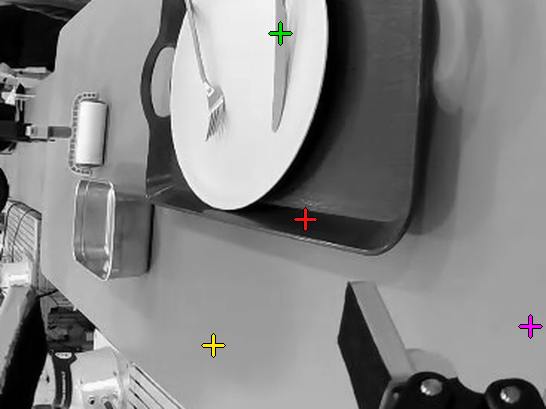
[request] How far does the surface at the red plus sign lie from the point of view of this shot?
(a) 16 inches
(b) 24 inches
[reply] a
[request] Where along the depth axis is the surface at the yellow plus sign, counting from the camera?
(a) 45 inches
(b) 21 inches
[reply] b
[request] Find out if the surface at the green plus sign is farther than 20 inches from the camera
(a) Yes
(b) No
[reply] b
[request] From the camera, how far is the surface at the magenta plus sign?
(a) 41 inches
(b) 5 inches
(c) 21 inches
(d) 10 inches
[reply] d
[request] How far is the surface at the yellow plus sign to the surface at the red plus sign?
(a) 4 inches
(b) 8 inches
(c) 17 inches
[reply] b
